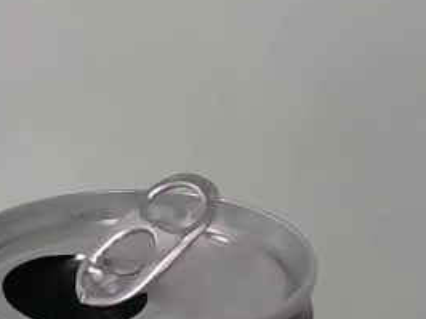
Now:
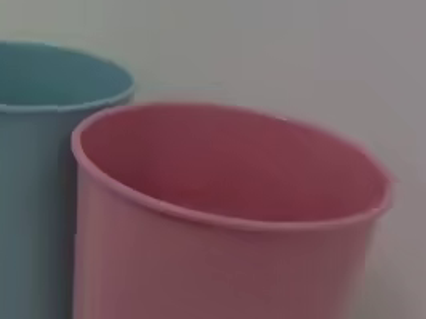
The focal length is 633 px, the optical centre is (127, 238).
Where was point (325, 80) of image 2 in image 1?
out of view
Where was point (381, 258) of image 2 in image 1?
out of view
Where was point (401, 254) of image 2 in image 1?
out of view
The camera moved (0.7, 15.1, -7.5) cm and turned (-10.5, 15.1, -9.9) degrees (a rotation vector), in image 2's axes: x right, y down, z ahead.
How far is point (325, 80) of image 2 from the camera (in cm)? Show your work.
Same point in image 1: out of view, so can't triangulate
Depth ≈ 44.7 cm
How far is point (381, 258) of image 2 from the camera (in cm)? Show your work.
Same point in image 1: out of view, so can't triangulate
Depth ≈ 46.8 cm
